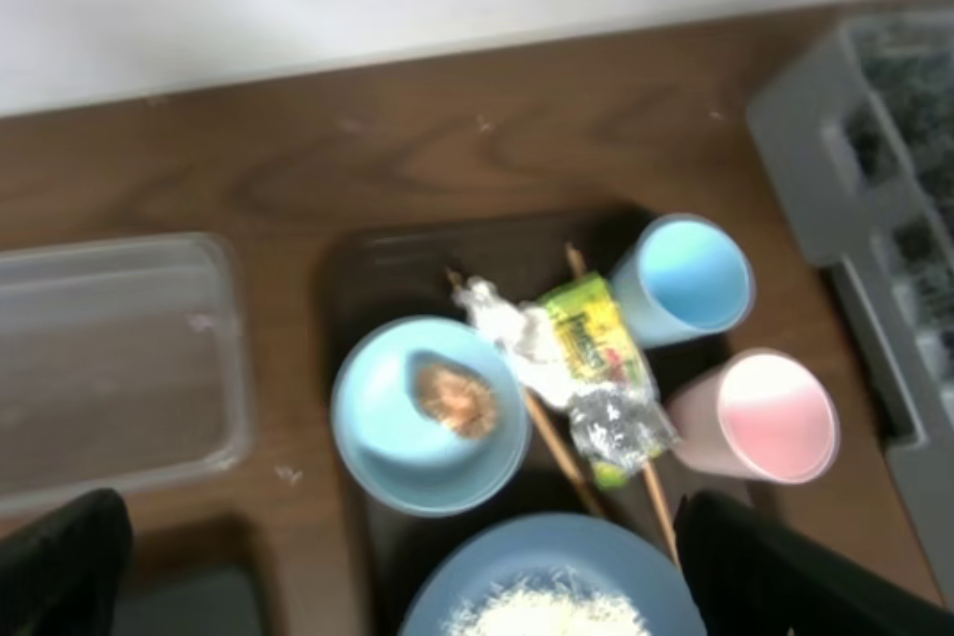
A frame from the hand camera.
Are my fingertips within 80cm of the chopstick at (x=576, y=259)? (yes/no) yes
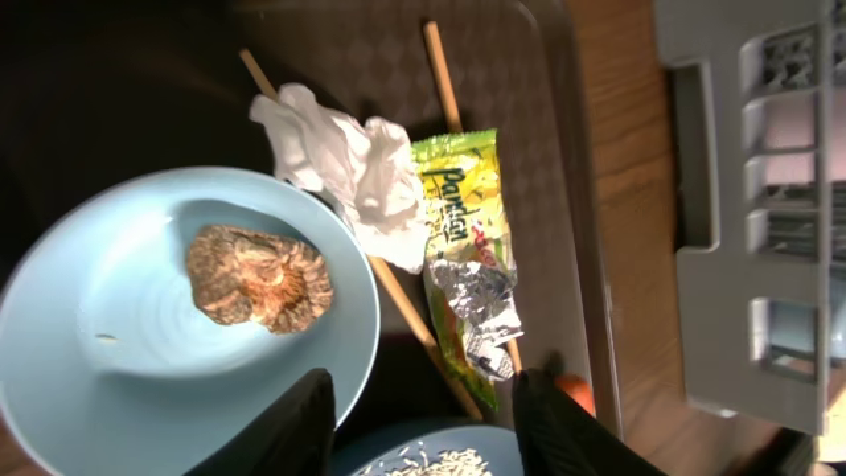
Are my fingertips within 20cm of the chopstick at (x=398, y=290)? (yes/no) yes
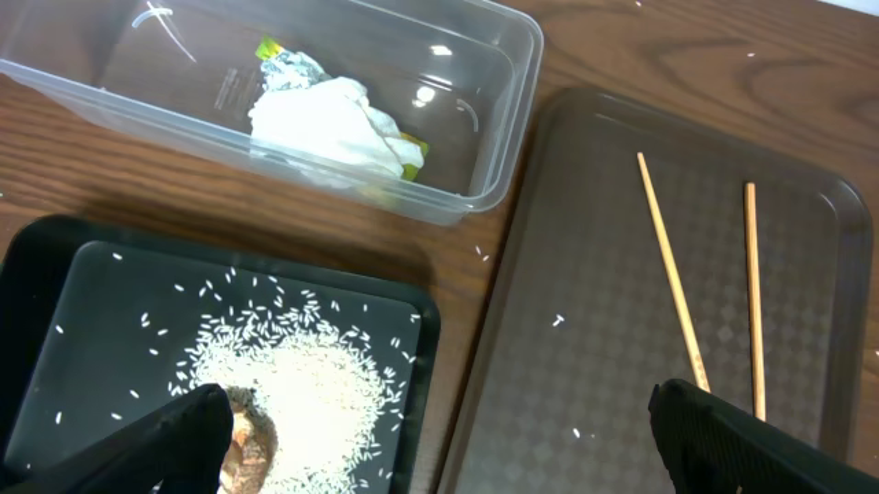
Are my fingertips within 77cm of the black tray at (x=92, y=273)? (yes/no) yes
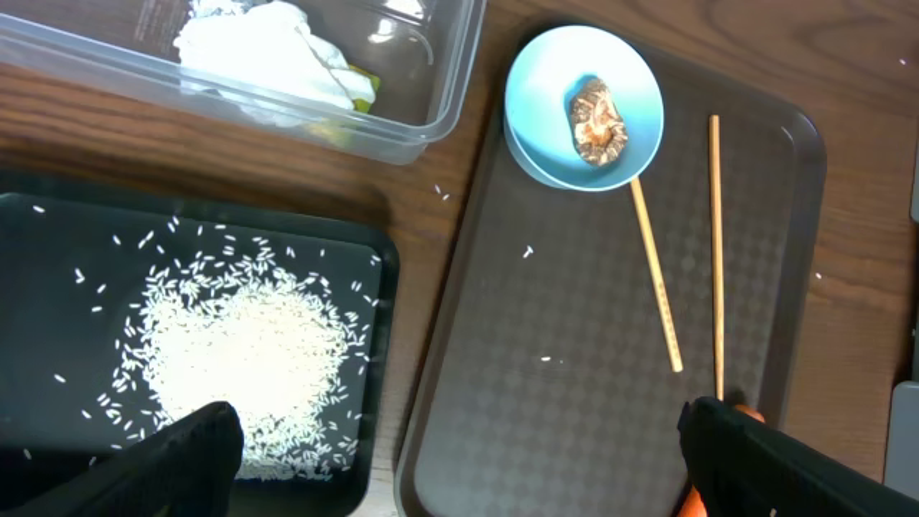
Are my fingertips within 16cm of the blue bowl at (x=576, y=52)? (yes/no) no
